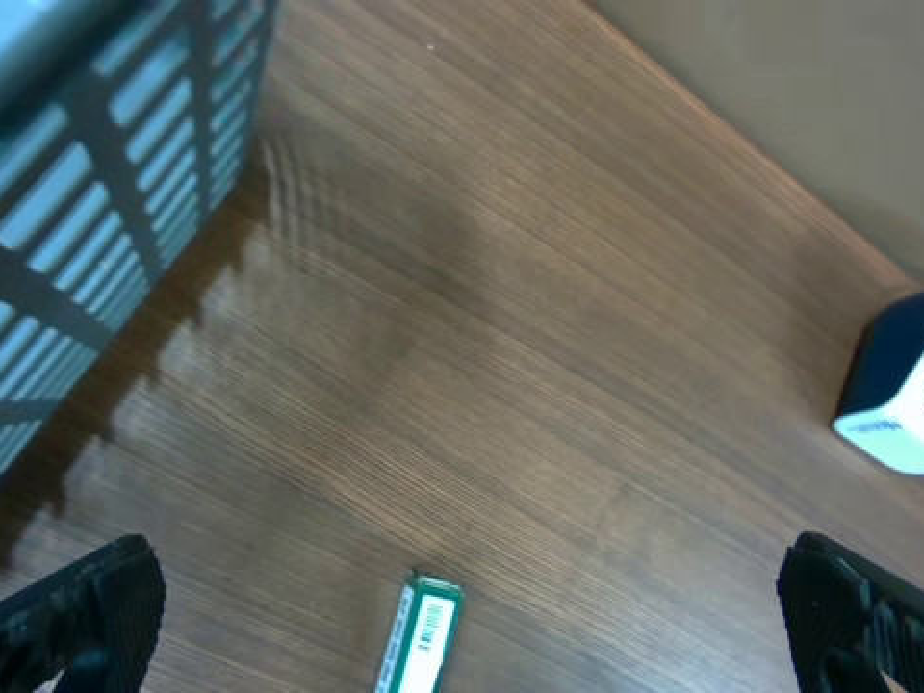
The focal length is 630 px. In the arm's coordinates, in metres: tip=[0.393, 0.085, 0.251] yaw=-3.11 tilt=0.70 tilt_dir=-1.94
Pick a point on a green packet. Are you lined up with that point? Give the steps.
Green packet: at (428, 609)
Where the gripper would land, going straight down: (320, 488)
Offset right in the image ≈ 0.054 m
Offset up in the image ≈ -0.060 m
Image right, in the arm's axes = (cos(yaw), sin(yaw)) = (cos(-3.11), sin(-3.11)) = (-1.000, -0.032)
Image up, in the arm's axes = (-sin(yaw), cos(yaw)) = (0.032, -1.000)
Move = offset right * image right + offset up * image up = 0.054 * (-1.000, -0.032) + (-0.060) * (0.032, -1.000) = (-0.056, 0.058) m
New position = tip + move = (0.393, 0.085) + (-0.056, 0.058) = (0.337, 0.143) m
Distance to move = sqrt((-0.056)^2 + 0.058^2) = 0.081 m
Lined up (within 0.02 m)? 0.081 >= 0.02, so no
